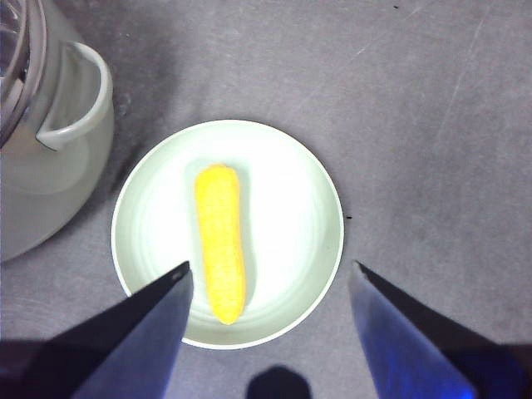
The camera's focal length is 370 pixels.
the corn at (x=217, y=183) left/right of gripper - Left
the pale plate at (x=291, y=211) left/right of gripper - Right
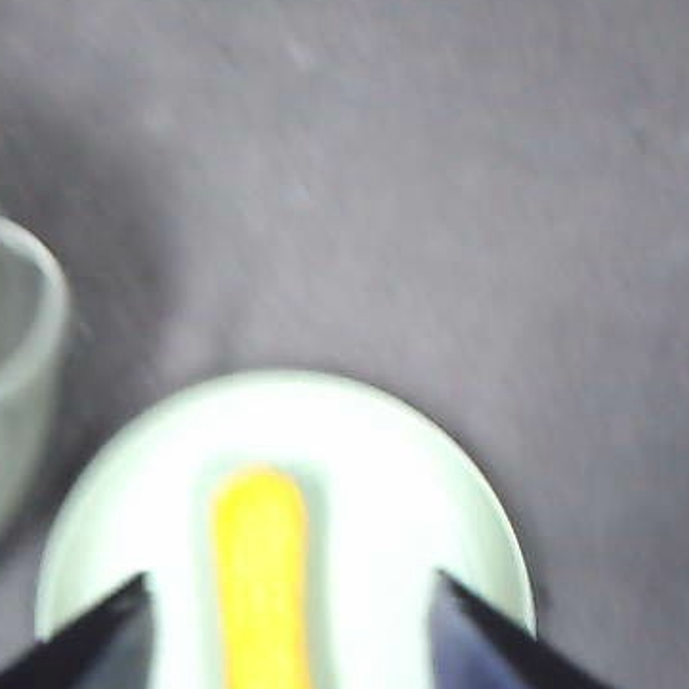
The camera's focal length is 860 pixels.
the yellow corn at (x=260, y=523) left/right of gripper - Left
